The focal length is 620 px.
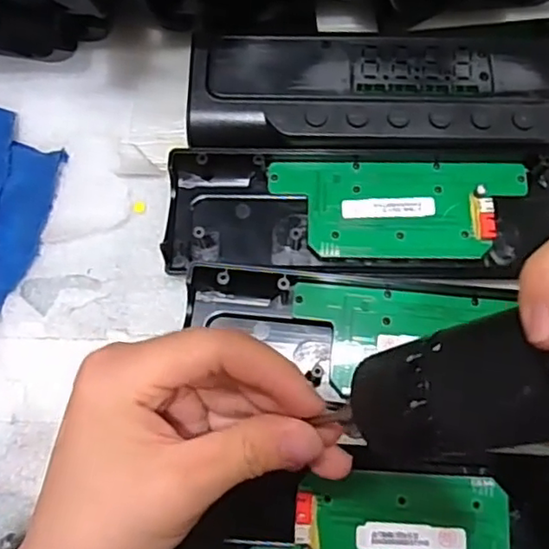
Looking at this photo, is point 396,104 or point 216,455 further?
point 396,104

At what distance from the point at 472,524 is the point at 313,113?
0.21m

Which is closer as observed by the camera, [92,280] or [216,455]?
[216,455]

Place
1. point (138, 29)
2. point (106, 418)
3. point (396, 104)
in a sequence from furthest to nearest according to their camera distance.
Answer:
point (138, 29)
point (396, 104)
point (106, 418)

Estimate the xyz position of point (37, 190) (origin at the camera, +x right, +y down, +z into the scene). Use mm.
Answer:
(-134, -47, 349)

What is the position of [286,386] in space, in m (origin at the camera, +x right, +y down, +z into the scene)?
(0.004, 0.039, 0.221)

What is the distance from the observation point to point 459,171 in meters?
0.34

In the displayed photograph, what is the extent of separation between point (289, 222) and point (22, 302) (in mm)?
150

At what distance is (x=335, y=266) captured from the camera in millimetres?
334

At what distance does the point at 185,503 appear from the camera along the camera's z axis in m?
0.22

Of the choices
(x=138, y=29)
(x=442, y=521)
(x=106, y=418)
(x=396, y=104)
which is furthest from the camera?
(x=138, y=29)

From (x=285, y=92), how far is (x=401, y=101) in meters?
0.06

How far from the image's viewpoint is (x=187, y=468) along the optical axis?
0.22 m

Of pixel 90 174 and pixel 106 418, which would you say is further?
pixel 90 174

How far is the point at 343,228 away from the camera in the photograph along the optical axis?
331mm

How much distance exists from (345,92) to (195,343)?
6.94 inches

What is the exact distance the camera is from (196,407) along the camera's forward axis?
25.0 centimetres

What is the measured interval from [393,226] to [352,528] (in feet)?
0.49

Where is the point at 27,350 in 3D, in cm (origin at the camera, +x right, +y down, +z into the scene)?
(-12.8, 3.9, 32.5)

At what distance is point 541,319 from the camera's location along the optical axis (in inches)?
5.68

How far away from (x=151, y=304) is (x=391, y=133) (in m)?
0.16

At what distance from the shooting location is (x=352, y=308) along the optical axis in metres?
0.32

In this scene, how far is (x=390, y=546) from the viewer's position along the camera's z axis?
292 mm
